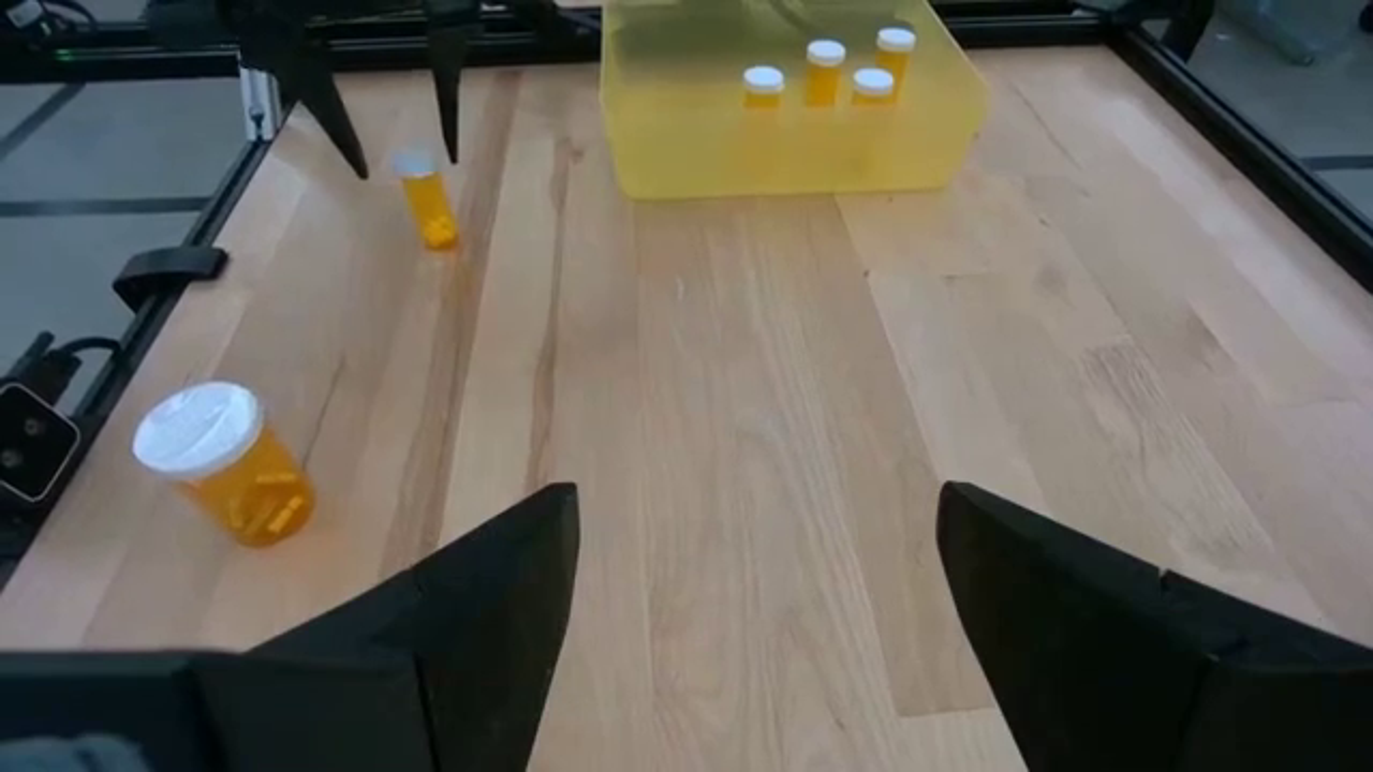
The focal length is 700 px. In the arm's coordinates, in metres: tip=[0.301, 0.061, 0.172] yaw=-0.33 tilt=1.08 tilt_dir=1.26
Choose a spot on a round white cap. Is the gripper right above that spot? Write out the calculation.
Round white cap: pixel (198, 432)
Spot straight below the gripper: below the picture
Offset right in the picture ≈ -0.208 m
Offset up in the picture ≈ 0.105 m
Picture right, in the arm's axes = (cos(yaw), sin(yaw)) = (cos(-0.33), sin(-0.33)) = (0.946, -0.324)
Picture up, in the arm's axes = (-sin(yaw), cos(yaw)) = (0.324, 0.946)
Move = offset right · picture right + offset up · picture up = -0.208 · (0.946, -0.324) + 0.105 · (0.324, 0.946) = (-0.163, 0.167) m
New position = tip + move = (0.301, 0.061) + (-0.163, 0.167) = (0.138, 0.228) m
Length of the move = √((-0.163)² + 0.167²) = 0.233 m
Lined up (within 0.02 m)? 0.233 ≥ 0.02, so no
